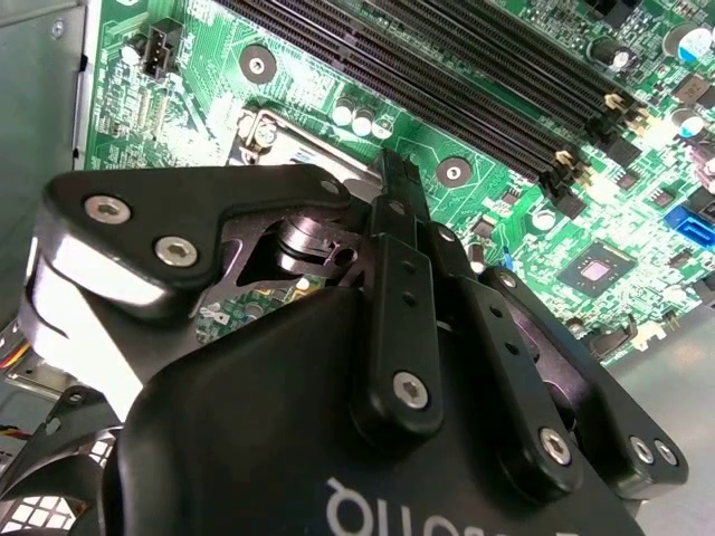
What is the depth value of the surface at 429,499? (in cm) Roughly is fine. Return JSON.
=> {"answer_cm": 6}
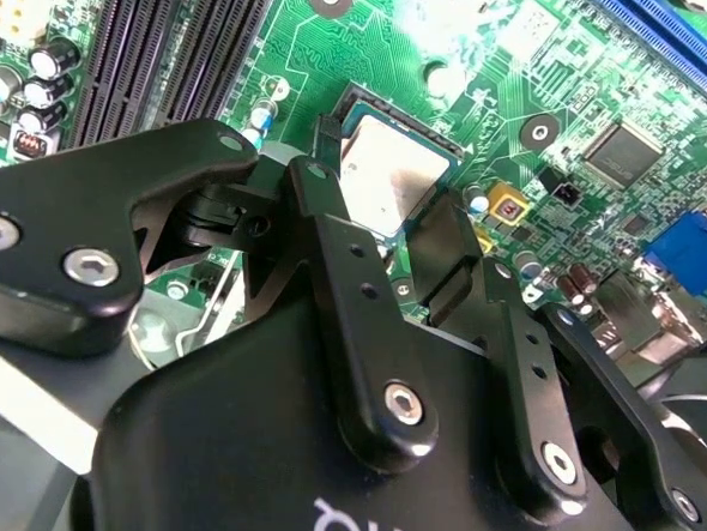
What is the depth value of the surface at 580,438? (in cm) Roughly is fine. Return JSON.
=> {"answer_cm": 11}
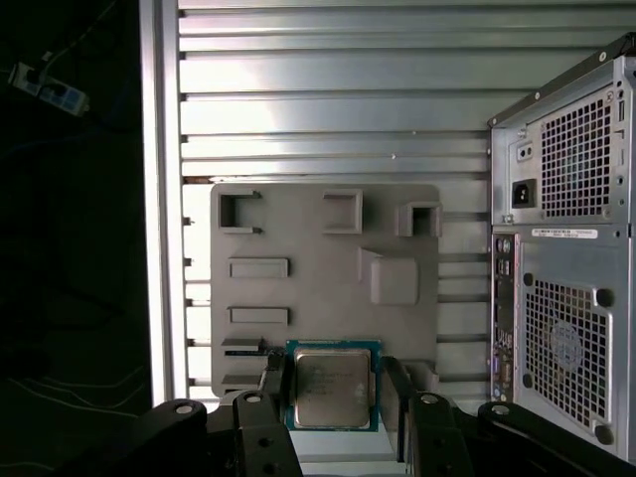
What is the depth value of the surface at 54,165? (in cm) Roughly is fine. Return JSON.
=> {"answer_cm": 119}
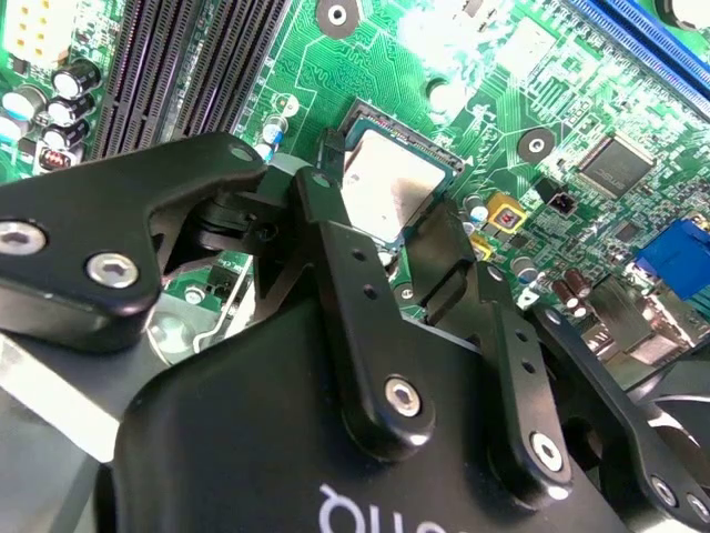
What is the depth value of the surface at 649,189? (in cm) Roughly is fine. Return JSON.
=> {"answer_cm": 16}
